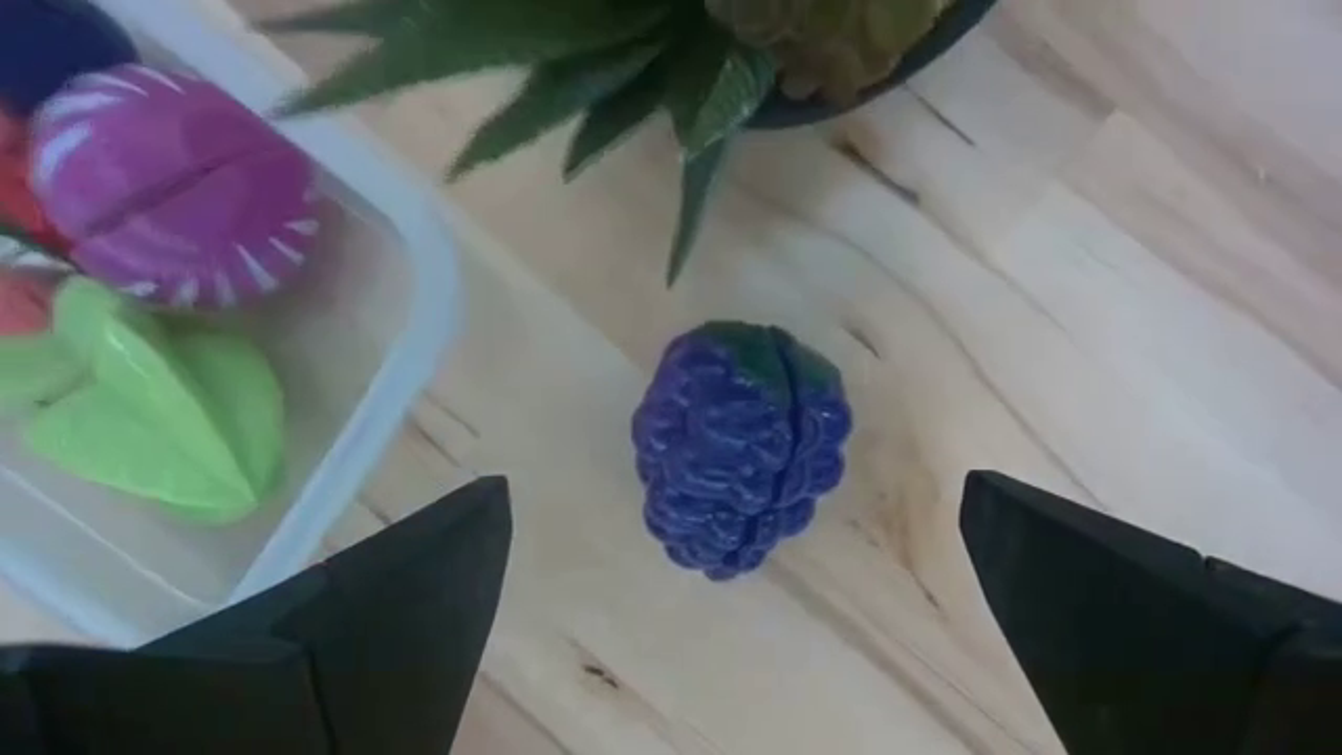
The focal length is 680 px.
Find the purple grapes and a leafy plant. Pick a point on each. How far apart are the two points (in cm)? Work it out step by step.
Purple grapes: at (739, 445), depth ~ 13.8 cm
Leafy plant: at (628, 61), depth ~ 10.8 cm
Offset in the image plane ~ 6.7 cm
Depth offset = 13.8 - 10.8 = 3.0 cm
Total distance = sqrt(offset in the image plane**2 + depth offset**2) = sqrt(6.7**2 + 3.0**2) = 7.3 cm
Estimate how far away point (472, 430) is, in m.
0.19
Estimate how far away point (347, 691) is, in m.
0.06
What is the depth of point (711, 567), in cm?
16.2
